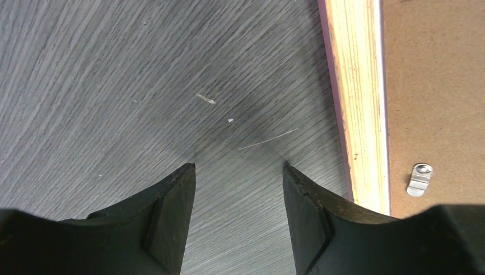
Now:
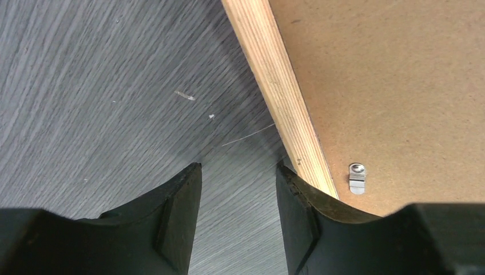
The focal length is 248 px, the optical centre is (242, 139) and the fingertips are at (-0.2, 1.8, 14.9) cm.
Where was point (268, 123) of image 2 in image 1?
[287, 129]
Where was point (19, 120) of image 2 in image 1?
[40, 114]
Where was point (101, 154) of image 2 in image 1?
[117, 151]
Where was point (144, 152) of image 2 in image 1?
[160, 151]
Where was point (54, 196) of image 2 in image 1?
[67, 190]
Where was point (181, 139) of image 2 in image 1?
[198, 141]
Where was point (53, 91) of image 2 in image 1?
[75, 88]
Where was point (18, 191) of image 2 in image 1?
[32, 182]
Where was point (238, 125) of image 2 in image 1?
[256, 130]
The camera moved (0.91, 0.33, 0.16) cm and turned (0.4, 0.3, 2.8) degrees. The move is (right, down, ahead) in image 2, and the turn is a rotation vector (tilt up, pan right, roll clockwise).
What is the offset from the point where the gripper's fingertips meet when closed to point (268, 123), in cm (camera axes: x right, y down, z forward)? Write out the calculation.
Match in image 1: (287, 129)
Lens distortion: small
With the camera's turn undone = (287, 129) rotated by (-0.4, -0.3, -2.8) degrees = (285, 129)
Parallax in x = 285 - 268 = 17 px
Pixels from centre = 285 - 242 = 43 px
Depth = (focal length * move right - pixels from centre * move ahead) / parallax = (248 * 0.91 - 43 * 0.16) / 17 = (225.68 - 6.88) / 17 = 218.8 / 17 = 12.9 cm
Right of the camera = (x - centre x) * depth / focal length = (268 - 242) * 12.9 / 248 = 1.4 cm
Down from the camera = (y - centre y) * depth / focal length = (123 - 139) * 12.9 / 248 = -0.8 cm
Offset = (right, down, depth) - fingertips = (1.4, -0.8, 12.9) - (-0.2, 1.8, 14.9) = (1.6, -2.6, -2.0) cm
Would the fingertips close on that exact spot? no
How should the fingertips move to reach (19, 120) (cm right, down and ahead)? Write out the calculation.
Match in image 1: (40, 114)
Lens distortion: small
With the camera's turn undone = (40, 114) rotated by (-0.4, -0.3, -2.8) degrees = (37, 126)
Parallax in x = 37 - 19 = 18 px
Pixels from centre = 37 - 242 = -205 px
Depth = (focal length * move right - pixels from centre * move ahead) / parallax = (248 * 0.91 - (-205) * 0.16) / 18 = (225.68 - (-32.8)) / 18 = 258.48 / 18 = 14.4 cm
Right of the camera: about -13.1 cm
Down from the camera: about -1.1 cm
Offset = (right, down, depth) - fingertips = (-13.1, -1.1, 14.4) - (-0.2, 1.8, 14.9) = (-12.9, -2.9, -0.5) cm
Would the fingertips close on that exact spot? no
